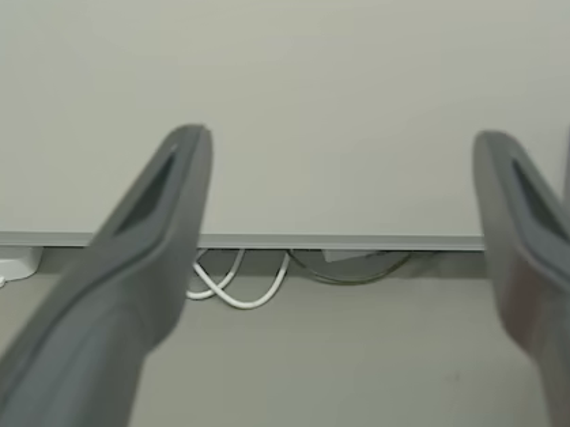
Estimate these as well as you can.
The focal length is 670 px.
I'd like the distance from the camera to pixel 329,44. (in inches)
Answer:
25.3
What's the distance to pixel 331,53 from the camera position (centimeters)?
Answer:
64.7
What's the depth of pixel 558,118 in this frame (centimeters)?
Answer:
65.1
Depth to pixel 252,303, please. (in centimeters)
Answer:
81.5
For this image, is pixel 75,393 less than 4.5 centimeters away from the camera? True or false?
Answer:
false
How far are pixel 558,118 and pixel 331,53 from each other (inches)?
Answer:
9.5
